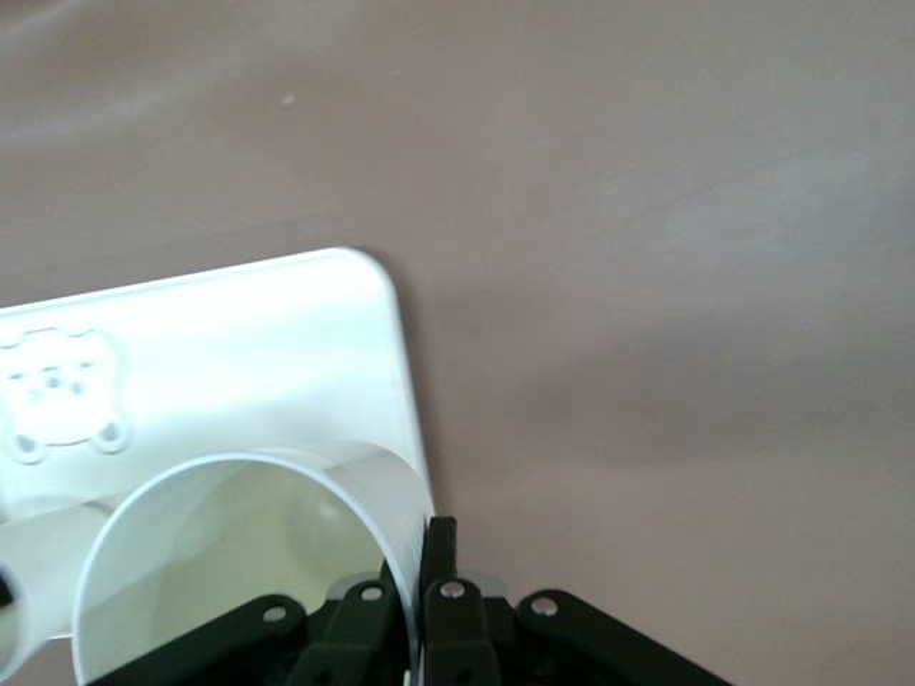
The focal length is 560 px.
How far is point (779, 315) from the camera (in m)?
0.295
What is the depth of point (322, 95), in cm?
31.2
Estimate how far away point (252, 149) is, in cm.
32.1
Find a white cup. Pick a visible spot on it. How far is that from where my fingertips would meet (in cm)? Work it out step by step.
Where the fingertips would meet: at (424, 546), depth ≈ 16.4 cm
White cup: at (226, 529), depth ≈ 16.5 cm
Forward = object depth - fingertip depth = 16.5 - 16.4 = 0.1 cm
Right of the fingertips ≈ -5.9 cm
Down from the fingertips ≈ -0.5 cm
Distance = sqrt(forward^2 + right^2 + down^2) = sqrt(0.1^2 + (-5.9)^2 + (-0.5)^2) = 5.9 cm
